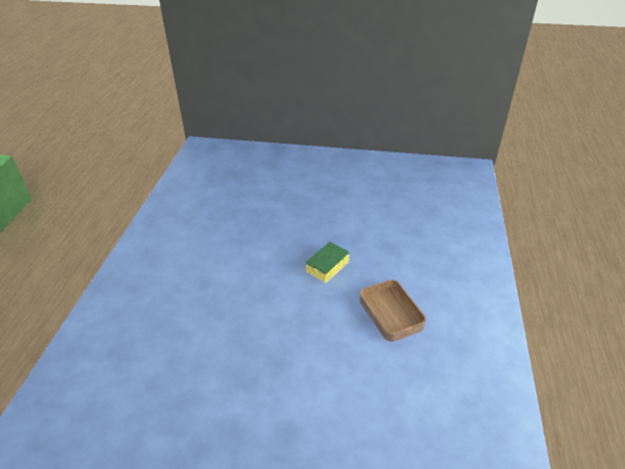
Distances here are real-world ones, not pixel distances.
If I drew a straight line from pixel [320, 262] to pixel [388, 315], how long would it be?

18.8 cm

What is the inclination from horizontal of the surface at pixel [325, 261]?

0 deg

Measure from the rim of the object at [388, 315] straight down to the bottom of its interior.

2.1 cm

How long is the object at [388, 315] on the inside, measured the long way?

12.4 cm

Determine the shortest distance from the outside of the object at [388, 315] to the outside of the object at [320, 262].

8.4 cm

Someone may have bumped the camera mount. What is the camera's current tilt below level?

41 deg

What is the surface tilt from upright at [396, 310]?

90 deg

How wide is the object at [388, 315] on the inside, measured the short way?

8.4 cm

